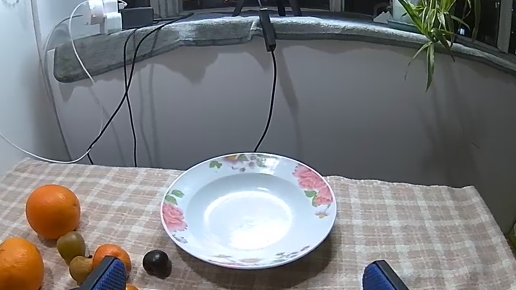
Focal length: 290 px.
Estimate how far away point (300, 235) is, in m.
0.264
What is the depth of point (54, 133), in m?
0.556
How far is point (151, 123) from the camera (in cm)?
53.1
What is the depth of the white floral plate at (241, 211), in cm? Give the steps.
Real size ≈ 17.2 cm
Edges: (161, 211), (336, 211)
Size in the image = 336 − 161 = 175 px
Distance = focal length × real size ÷ size in the image = 290 × 17.2 ÷ 175 = 28.5 cm
